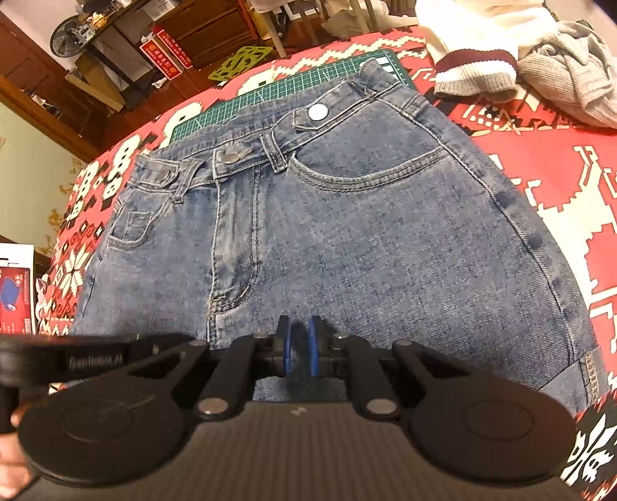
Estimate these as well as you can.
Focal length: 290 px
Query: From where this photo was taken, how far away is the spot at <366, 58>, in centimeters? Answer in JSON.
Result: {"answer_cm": 25.9}
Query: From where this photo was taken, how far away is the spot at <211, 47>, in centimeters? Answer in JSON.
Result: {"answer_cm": 139.5}
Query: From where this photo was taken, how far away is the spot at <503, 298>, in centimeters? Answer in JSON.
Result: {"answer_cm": 13.4}
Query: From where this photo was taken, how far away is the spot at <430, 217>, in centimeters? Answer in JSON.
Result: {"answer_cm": 16.8}
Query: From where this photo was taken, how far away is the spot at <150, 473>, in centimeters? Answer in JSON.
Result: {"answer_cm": 3.3}
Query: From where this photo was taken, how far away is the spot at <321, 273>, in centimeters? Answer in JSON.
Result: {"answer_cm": 18.4}
